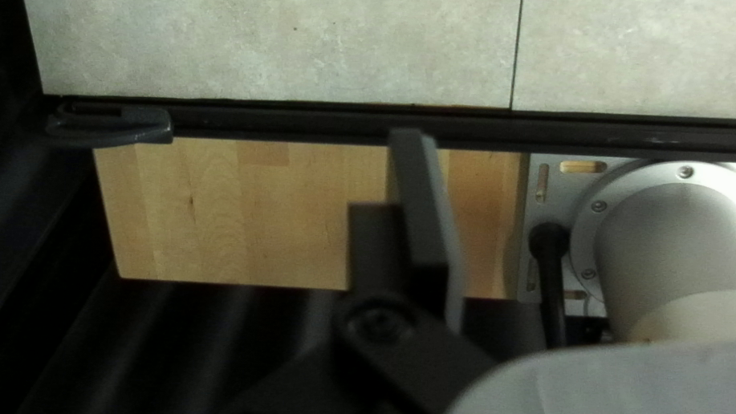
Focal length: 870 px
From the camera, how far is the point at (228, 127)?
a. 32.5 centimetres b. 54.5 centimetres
b
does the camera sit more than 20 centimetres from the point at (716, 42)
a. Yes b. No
a
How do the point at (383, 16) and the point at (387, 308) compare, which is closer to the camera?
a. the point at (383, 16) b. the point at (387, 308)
b
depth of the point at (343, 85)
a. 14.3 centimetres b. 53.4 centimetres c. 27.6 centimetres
b
